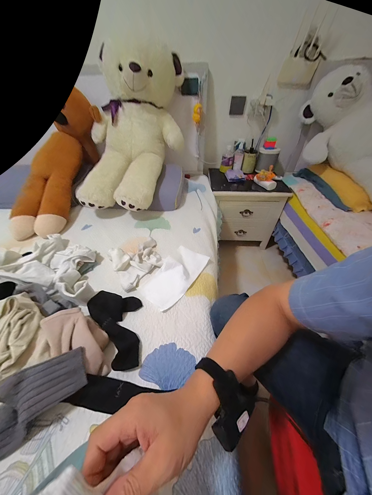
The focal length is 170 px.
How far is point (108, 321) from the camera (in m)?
0.44
